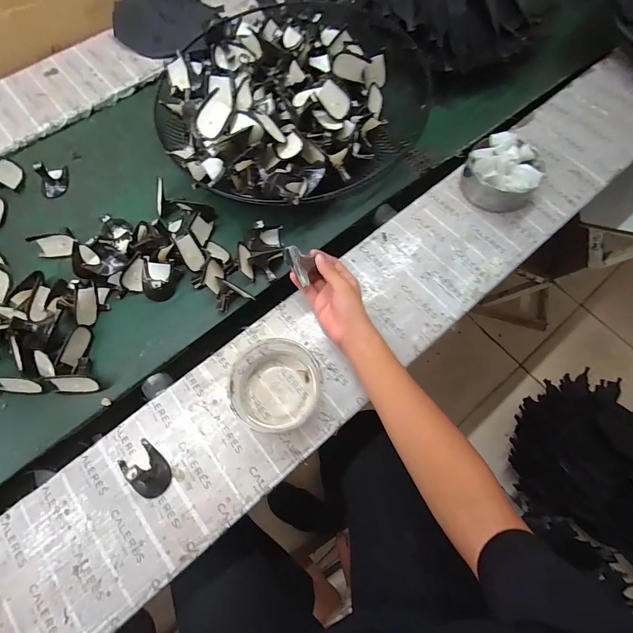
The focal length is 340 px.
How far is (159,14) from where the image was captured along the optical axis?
740mm

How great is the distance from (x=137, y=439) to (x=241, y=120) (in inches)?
19.72

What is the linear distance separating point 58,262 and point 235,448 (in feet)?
1.482

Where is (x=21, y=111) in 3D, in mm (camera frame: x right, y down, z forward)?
(-605, -419, 703)

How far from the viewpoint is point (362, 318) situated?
46.6cm

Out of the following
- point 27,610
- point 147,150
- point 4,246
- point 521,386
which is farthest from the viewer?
point 521,386

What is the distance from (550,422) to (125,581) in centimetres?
125.7

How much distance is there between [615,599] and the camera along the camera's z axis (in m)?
0.981

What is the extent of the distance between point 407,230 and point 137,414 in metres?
0.509

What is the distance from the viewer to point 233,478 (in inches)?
17.56

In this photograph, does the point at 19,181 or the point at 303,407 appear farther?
the point at 19,181

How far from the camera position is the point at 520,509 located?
114.4 cm

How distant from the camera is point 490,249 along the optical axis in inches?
22.33

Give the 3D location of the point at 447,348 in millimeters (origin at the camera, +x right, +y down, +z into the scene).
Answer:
(521, 128, 1360)

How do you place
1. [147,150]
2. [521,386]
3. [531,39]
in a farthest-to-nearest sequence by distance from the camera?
1. [521,386]
2. [531,39]
3. [147,150]

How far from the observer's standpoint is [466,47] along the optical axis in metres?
0.712

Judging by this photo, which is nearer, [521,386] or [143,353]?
[143,353]

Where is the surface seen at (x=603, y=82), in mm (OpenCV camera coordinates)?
(602, -491, 718)

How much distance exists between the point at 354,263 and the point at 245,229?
210 mm

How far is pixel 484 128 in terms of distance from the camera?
0.763m

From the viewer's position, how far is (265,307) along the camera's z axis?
575 mm

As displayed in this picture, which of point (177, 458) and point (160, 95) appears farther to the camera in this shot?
point (160, 95)

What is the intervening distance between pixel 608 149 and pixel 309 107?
1.887ft
